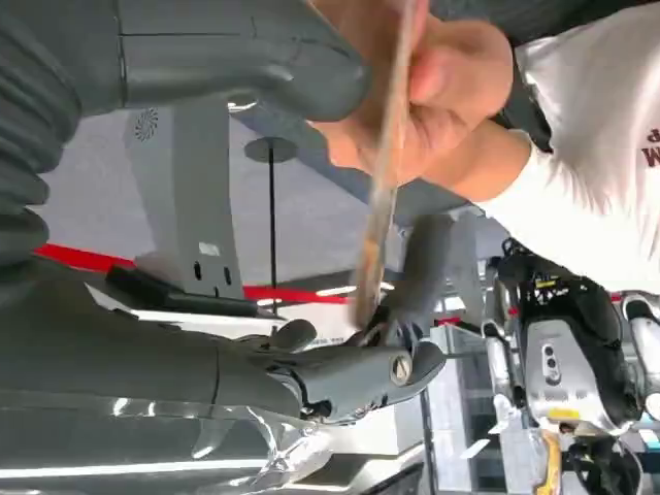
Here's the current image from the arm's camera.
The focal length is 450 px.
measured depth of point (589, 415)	1.18 m
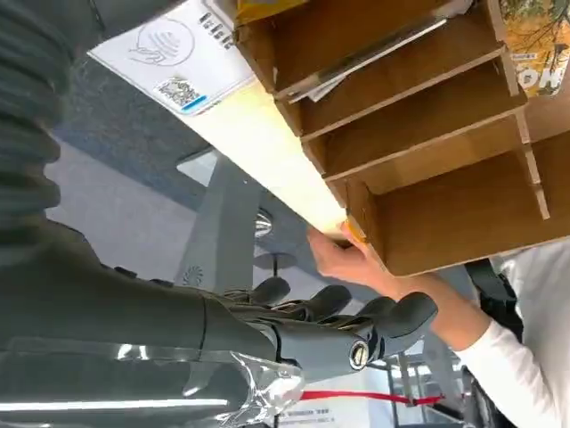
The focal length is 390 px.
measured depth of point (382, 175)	0.26 m
